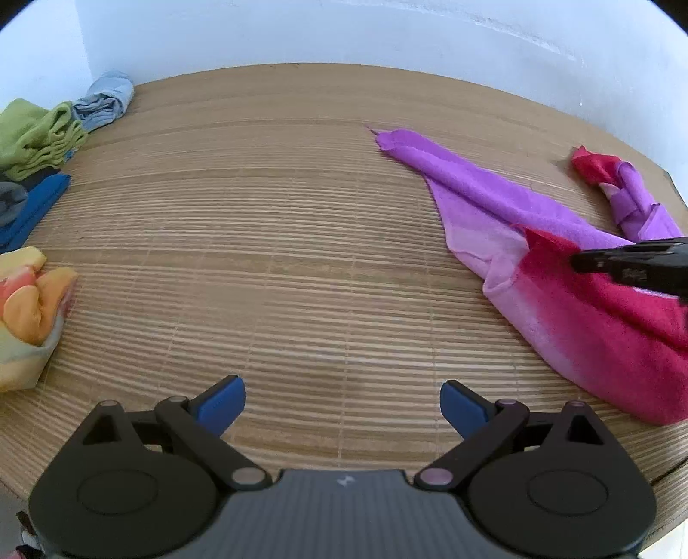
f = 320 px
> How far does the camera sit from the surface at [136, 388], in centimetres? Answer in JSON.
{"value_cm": 18.8}
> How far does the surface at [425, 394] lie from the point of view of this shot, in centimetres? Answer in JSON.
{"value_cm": 20.1}
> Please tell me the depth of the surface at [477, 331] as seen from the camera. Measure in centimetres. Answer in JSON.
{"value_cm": 22.8}
